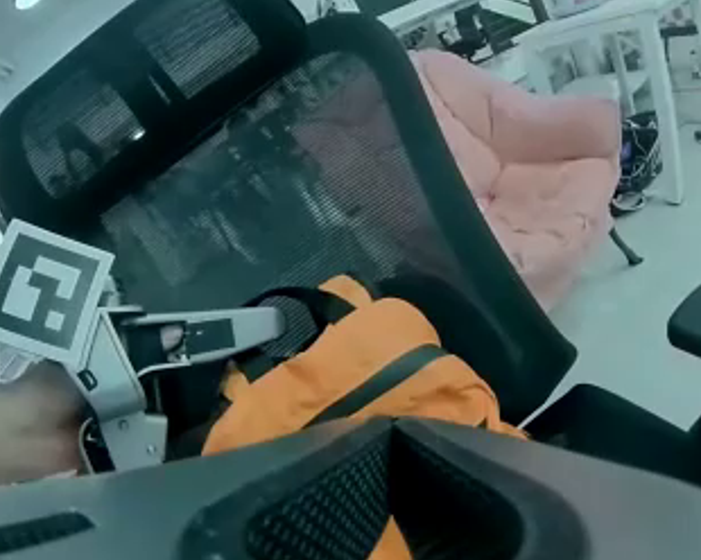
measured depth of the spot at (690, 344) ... 7.7 inches
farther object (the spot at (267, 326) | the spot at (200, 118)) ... the spot at (200, 118)
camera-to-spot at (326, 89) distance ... 13.4 inches
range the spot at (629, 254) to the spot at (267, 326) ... 46.1 inches
